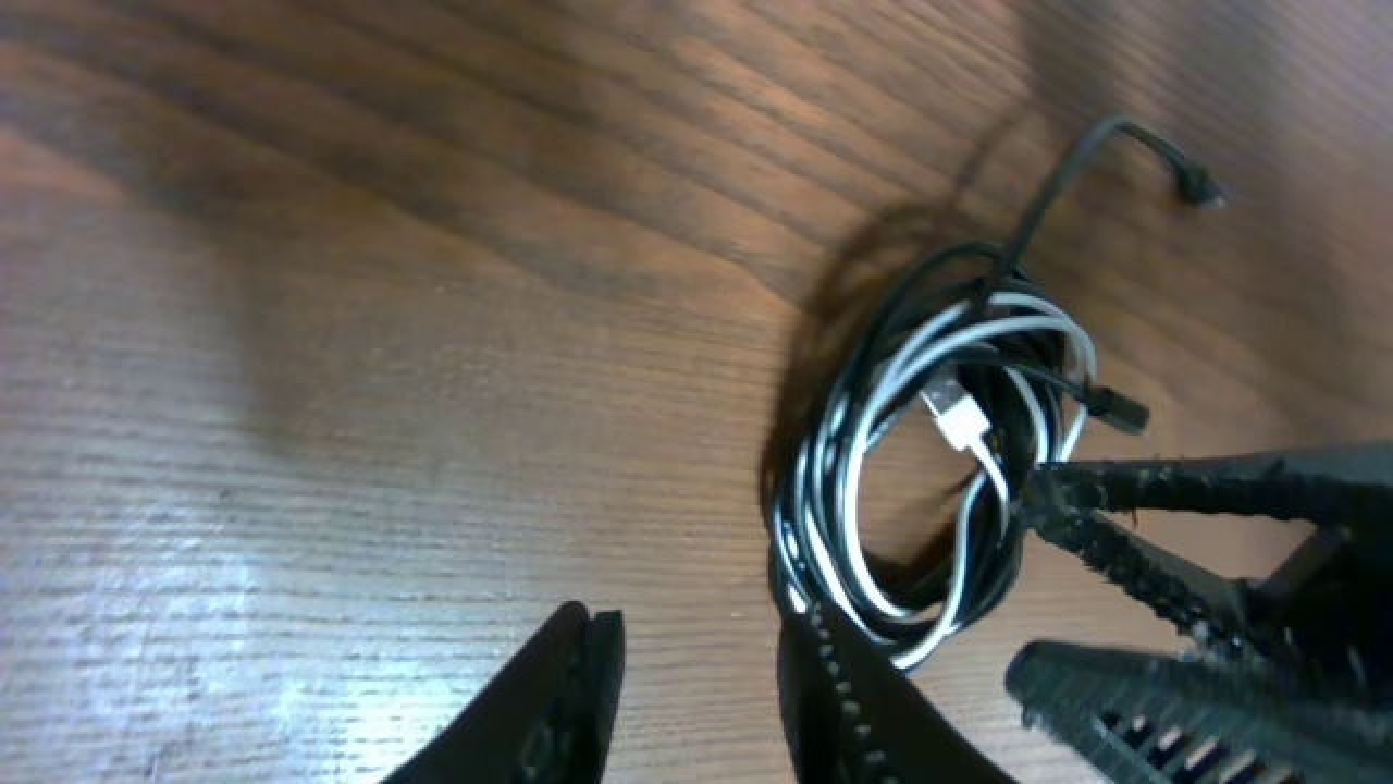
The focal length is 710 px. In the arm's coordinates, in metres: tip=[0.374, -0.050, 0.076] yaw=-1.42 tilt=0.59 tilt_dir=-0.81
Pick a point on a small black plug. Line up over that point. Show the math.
Small black plug: pixel (1111, 403)
Where the gripper would land: (527, 488)
Error right in the image ≈ 0.187 m
Error up in the image ≈ 0.013 m
Image right, in the arm's axes = (cos(yaw), sin(yaw)) = (cos(-1.42), sin(-1.42)) = (0.150, -0.989)
Image up, in the arm's axes = (-sin(yaw), cos(yaw)) = (0.989, 0.150)
Move = error right × image right + error up × image up = 0.187 × (0.150, -0.989) + 0.013 × (0.989, 0.150) = (0.041, -0.183) m
Goal = tip + move = (0.374, -0.050) + (0.041, -0.183) = (0.415, -0.233) m
Length of the move = √(0.041² + (-0.183)²) = 0.188 m
Lined up before moving (within 0.02 m)? 0.188 ≥ 0.02, so no
